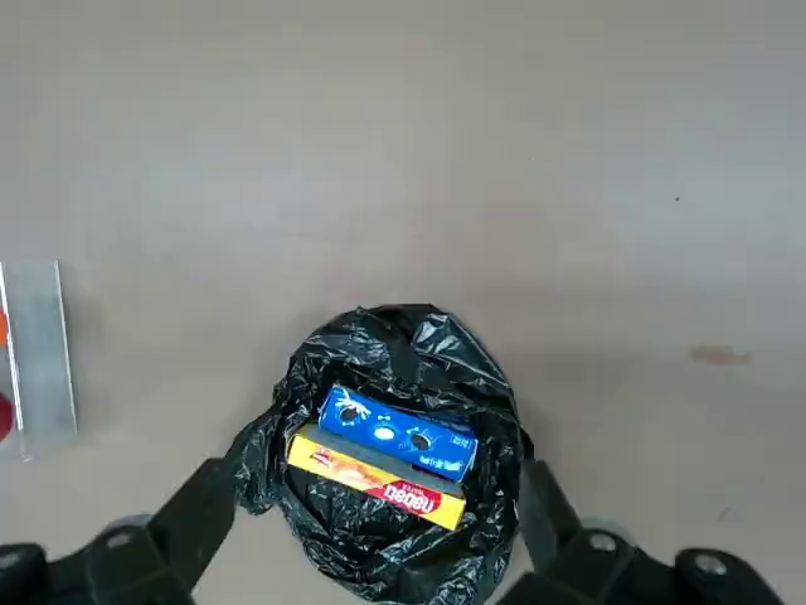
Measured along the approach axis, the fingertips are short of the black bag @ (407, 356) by 0.34 m.
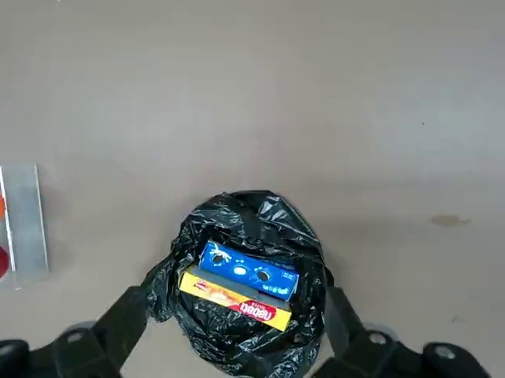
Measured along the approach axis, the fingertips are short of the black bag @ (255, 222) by 0.34 m.
